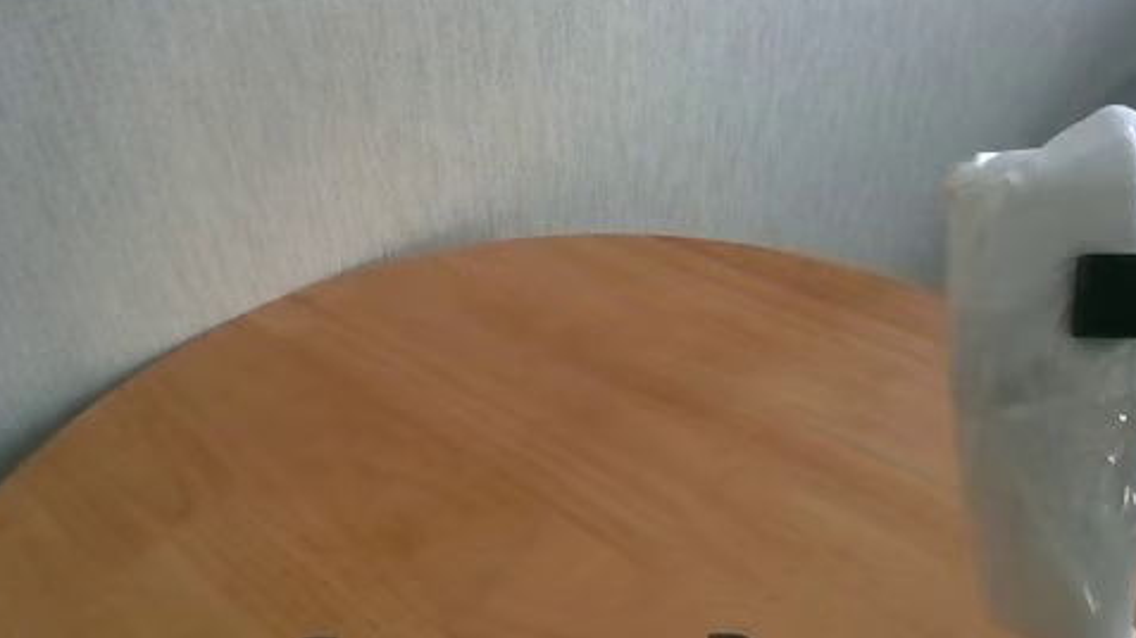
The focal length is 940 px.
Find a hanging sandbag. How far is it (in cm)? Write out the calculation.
Location: (1063, 417)
Endpoints: (1025, 634), (1072, 124)
Size in pixels = sqrt((1072 - 1025)^2 + (634 - 124)^2) = 512 px
Actual size ≈ 12.8 cm
Distance from the camera = focal length * actual size / size in pixels = 940 * 12.8 / 512 = 23.5 cm
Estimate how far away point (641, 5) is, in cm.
57.5
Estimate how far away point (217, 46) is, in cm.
45.4
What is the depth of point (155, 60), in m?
0.442
